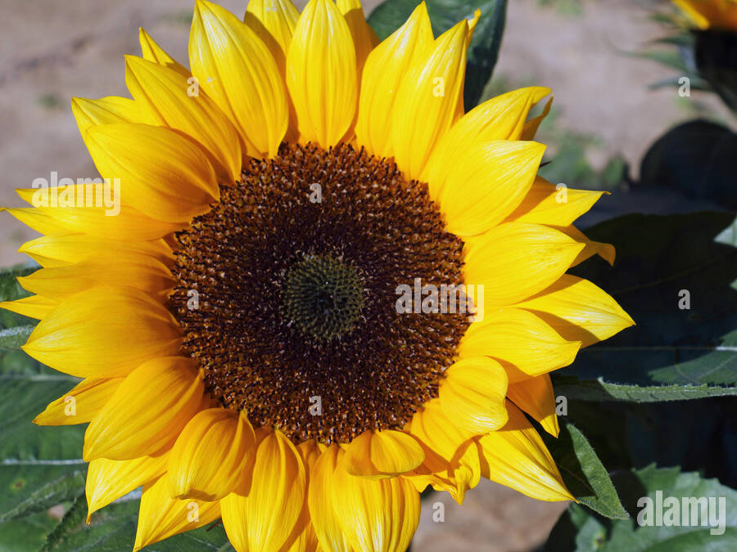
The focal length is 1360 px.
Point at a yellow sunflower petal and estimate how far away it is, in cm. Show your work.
Location: (94, 222)
Endpoints: (0, 209), (181, 229)
Size in pixels = √((181 - 0)² + (229 - 209)²) = 182 px
True size ≈ 4.8 cm
Distance from the camera = focal length × true size / size in pixels = 1360 × 4.8 / 182 = 35.9 cm
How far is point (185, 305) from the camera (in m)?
0.374
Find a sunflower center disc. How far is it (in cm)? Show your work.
Location: (318, 294)
Endpoints: (290, 145), (347, 442)
Size in pixels = √((347 - 290)² + (442 - 145)²) = 302 px
True size ≈ 8.5 cm
Distance from the camera = focal length × true size / size in pixels = 1360 × 8.5 / 302 = 38.3 cm
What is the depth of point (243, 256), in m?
0.382
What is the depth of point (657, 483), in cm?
41.3
